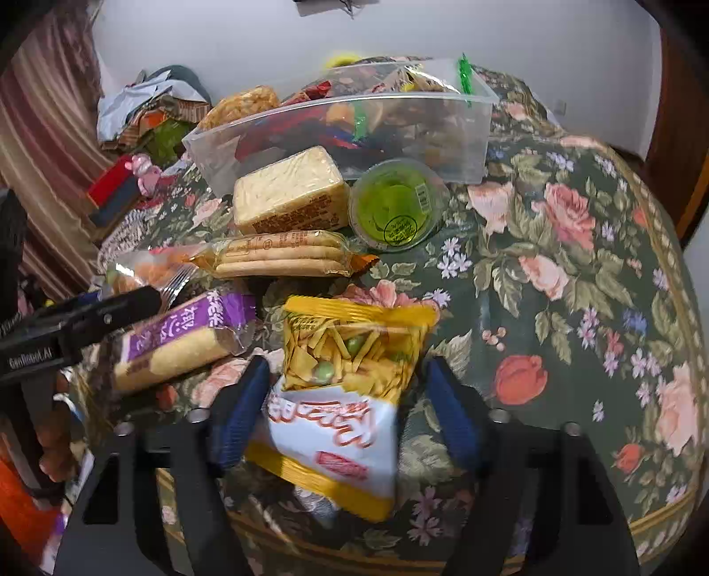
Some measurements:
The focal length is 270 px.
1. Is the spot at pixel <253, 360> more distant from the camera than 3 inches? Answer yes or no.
yes
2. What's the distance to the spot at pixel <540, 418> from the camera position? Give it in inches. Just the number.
3.5
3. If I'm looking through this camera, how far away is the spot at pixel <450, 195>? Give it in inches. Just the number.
7.0
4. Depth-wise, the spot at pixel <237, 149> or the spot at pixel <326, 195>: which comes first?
spot at pixel <326, 195>
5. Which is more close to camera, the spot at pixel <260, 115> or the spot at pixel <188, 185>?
spot at pixel <260, 115>
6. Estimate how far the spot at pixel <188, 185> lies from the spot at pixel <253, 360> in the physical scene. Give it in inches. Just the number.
11.9
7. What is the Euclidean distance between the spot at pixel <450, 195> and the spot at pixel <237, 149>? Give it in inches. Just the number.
6.9
